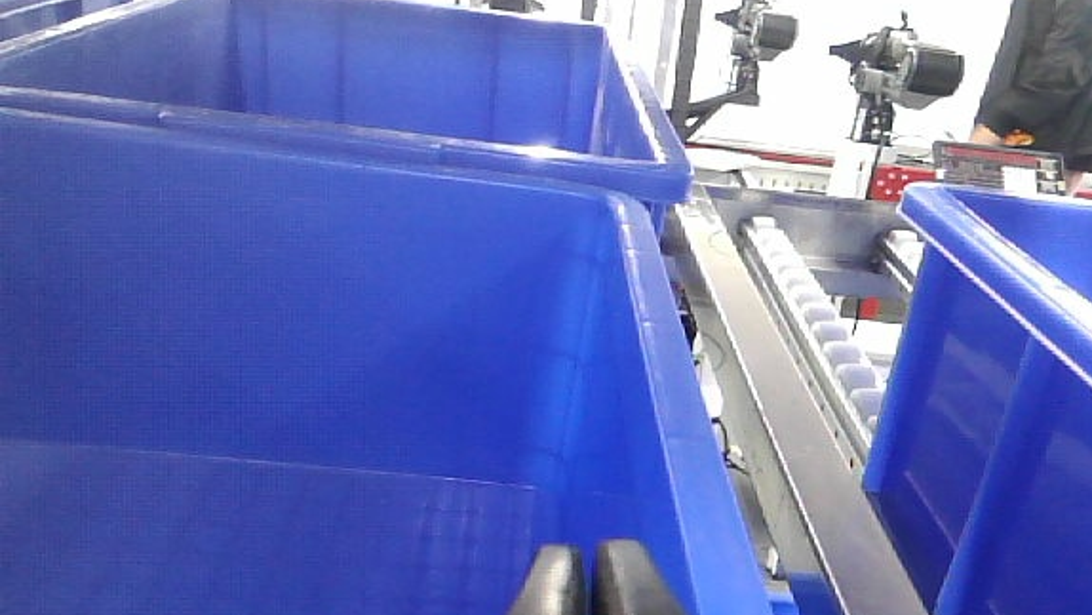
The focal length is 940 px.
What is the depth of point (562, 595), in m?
0.100
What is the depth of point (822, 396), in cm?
68.0
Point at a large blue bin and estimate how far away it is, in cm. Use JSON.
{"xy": [408, 82], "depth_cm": 86.0}
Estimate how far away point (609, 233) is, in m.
0.398
